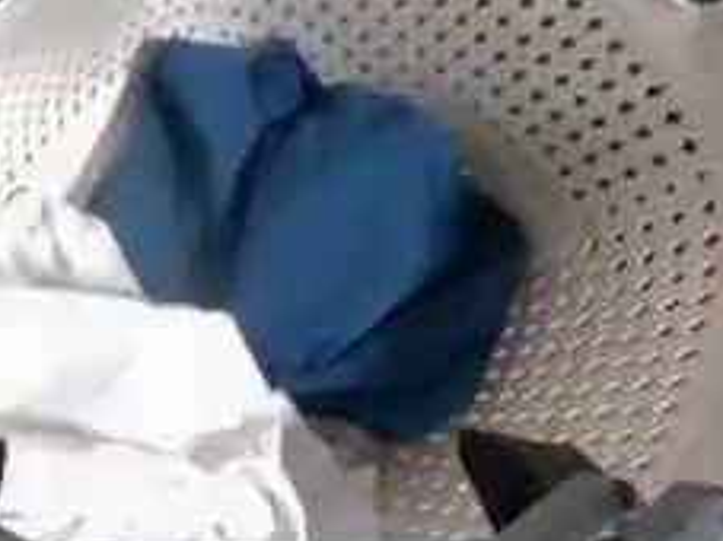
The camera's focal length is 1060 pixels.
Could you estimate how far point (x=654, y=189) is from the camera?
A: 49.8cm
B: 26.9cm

A

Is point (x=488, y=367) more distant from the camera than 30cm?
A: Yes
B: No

A

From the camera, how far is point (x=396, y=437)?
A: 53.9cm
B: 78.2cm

A

